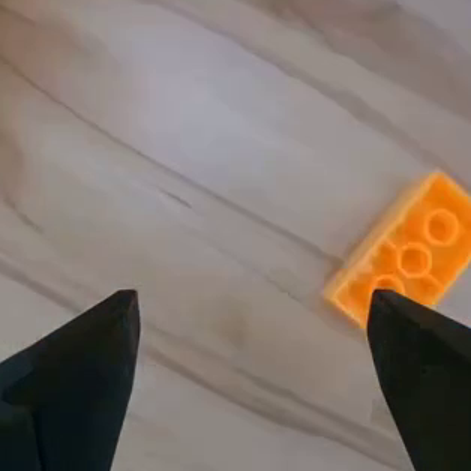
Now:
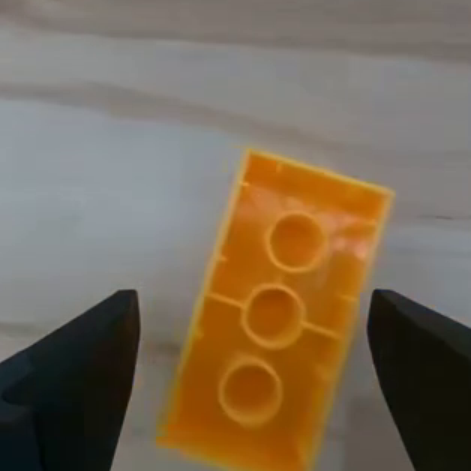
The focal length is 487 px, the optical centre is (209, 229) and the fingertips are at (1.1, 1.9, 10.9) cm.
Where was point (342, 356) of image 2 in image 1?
[438, 296]
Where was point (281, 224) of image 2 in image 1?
[435, 215]
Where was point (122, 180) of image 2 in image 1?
[340, 155]
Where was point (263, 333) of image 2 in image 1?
[404, 268]
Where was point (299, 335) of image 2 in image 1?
[422, 276]
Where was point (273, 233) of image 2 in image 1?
[429, 219]
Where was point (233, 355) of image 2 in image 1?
[385, 271]
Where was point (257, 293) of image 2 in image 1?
[409, 247]
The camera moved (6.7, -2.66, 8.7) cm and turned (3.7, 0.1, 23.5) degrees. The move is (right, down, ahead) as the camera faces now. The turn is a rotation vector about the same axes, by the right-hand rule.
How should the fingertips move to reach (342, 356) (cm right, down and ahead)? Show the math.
Same point in image 1: (438, 296)
Lens distortion: small
With the camera's turn undone = (438, 296) rotated by (-3.7, -0.1, -23.5) degrees = (452, 230)
Shift in y = 230 - 356 = -126 px
Pixels from centre = 230 - 229 = 1 px
Depth = (focal length · move down - pixels from centre · move ahead) / shift = (487 · (-2.66) - 1 · 8.7) / (-126) = (-1295.42 - 8.7) / (-126) = -1304.12 / (-126) = 10.4 cm
Right of the camera = (x - centre x) · depth / focal length = (342 - 209) · 10.4 / 487 = 2.8 cm
Down from the camera = (y - centre y) · depth / focal length = (356 - 229) · 10.4 / 487 = 2.7 cm
Offset = (right, down, depth) - fingertips = (2.8, 2.7, 10.4) - (1.1, 1.9, 10.9) = (1.7, 0.8, -0.5) cm
Between the fingers? yes
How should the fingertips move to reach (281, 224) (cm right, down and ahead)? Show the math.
Same point in image 1: (435, 215)
Lens distortion: small
With the camera's turn undone = (435, 215) rotated by (-3.7, -0.1, -23.5) degrees = (415, 157)
Shift in x = 415 - 281 = 134 px
Pixels from centre = 415 - 209 = 206 px
Depth = (focal length · move right - pixels from centre · move ahead) / shift = (487 · 6.7 - 206 · 8.7) / 134 = (3262.9 - 1792.2) / 134 = 1470.7 / 134 = 11.0 cm
Right of the camera = (x - centre x) · depth / focal length = (281 - 209) · 11.0 / 487 = 1.6 cm
Down from the camera = (y - centre y) · depth / focal length = (224 - 229) · 11.0 / 487 = -0.1 cm
Offset = (right, down, depth) - fingertips = (1.6, -0.1, 11.0) - (1.1, 1.9, 10.9) = (0.5, -2.0, 0.1) cm
Between the fingers? no
